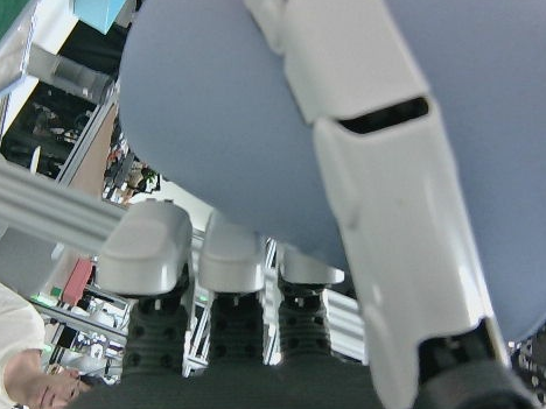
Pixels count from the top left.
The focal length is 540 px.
Q1. From this vantage point, how far off is the spot at [484, 25]? Tell me briefly.
A1. 9.0 cm from the camera.

Q2. which one is more distant the spot at [471, 251] or the cup seen at [229, 111]
Tell me briefly.
A2. Farther: the cup seen at [229, 111]

Q3. From this vantage point, how far off is the spot at [229, 239]? Answer in a sentence.
A3. It's 16.4 cm away.

Q4. how far is it the cup seen at [229, 111] to the spot at [229, 239]
Tell me briefly.
A4. roughly 6.5 cm

Q5. how far apart the spot at [471, 251] and the spot at [484, 25]
Answer in a sentence.
A5. I get 4.1 cm.

Q6. Work out which of the spot at [187, 300] and the spot at [373, 141] is closer to the camera. Answer in a sentence.
A6. The nearer one is the spot at [373, 141].

Q7. Of the two, the spot at [452, 63] and the spot at [428, 390], which one is farther back? Answer in a sentence.
A7. The spot at [452, 63] is deeper.

Q8. Distance from the spot at [373, 141] to the spot at [452, 63]? Answer in a sentence.
A8. I get 2.5 cm.

